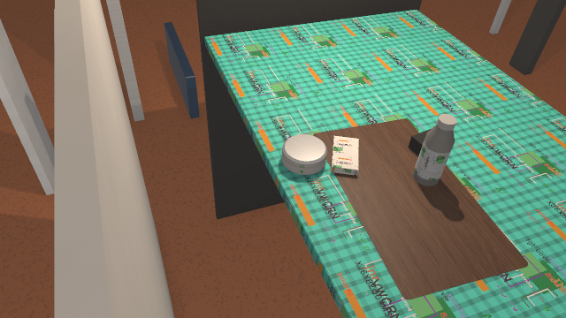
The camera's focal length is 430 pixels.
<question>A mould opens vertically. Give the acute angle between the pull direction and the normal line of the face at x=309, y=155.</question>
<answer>0 degrees.</answer>
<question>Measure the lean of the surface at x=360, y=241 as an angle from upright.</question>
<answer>90 degrees.</answer>
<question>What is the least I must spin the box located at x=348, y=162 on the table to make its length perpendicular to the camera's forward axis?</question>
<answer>82 degrees.</answer>
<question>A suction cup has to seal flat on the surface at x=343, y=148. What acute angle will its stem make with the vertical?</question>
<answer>0 degrees.</answer>
